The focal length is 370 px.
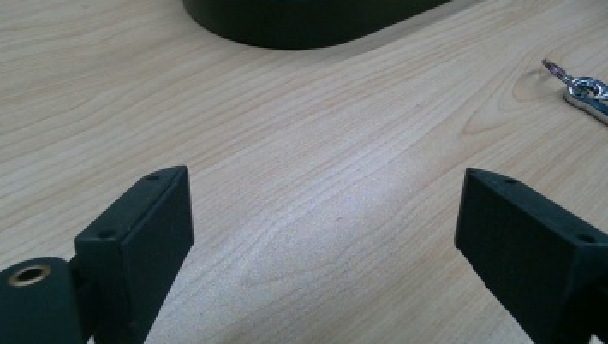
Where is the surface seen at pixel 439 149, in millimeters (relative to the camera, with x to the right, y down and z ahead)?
(64, -11, 179)

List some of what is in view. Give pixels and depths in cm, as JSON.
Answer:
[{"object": "silver key clip", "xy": [603, 106], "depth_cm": 19.6}]

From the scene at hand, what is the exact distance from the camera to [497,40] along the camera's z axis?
0.244m

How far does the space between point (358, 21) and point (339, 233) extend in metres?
0.141

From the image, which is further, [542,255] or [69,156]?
[69,156]

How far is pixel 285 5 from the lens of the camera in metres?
0.201

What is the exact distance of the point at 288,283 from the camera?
133 millimetres

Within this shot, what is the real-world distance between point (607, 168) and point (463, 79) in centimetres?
8.1

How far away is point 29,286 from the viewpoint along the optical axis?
5.6 centimetres

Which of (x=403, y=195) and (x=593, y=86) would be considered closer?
(x=403, y=195)

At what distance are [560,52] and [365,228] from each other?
0.192 metres

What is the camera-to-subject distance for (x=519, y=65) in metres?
0.228

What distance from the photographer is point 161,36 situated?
0.732 ft

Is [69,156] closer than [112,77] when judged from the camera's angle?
Yes

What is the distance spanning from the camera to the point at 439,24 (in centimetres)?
25.2

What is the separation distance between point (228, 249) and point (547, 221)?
10.3 centimetres

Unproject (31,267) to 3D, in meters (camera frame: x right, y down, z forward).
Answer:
(-0.046, 0.016, 0.060)

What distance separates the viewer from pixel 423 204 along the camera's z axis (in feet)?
0.520
